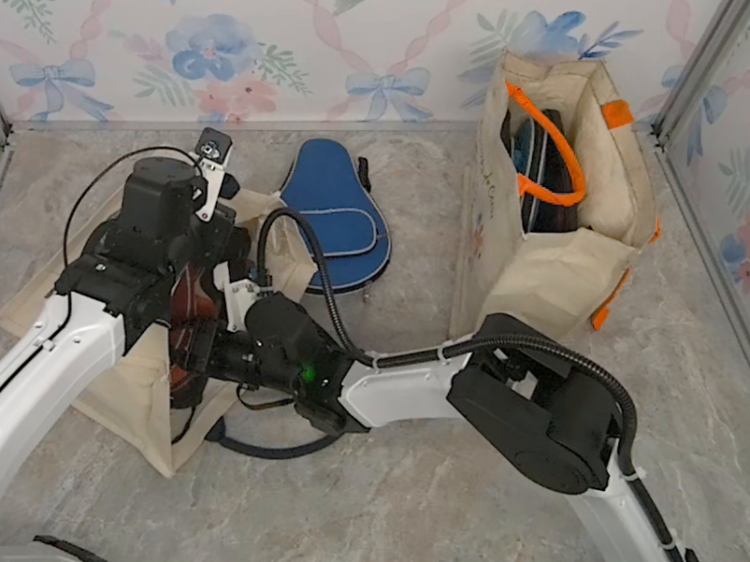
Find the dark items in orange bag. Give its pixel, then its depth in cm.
(538, 158), 93.2 cm
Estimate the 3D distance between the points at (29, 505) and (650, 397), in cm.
80.1
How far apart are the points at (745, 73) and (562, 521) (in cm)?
72.6
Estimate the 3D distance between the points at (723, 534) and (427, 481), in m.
0.35
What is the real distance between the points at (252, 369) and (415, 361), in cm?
22.5
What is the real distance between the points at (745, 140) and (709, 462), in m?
0.48
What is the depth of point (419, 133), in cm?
122.7
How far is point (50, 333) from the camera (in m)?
0.53
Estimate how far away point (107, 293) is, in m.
0.58
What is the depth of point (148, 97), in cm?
121.9
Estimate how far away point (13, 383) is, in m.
0.49
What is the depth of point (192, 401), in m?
0.90
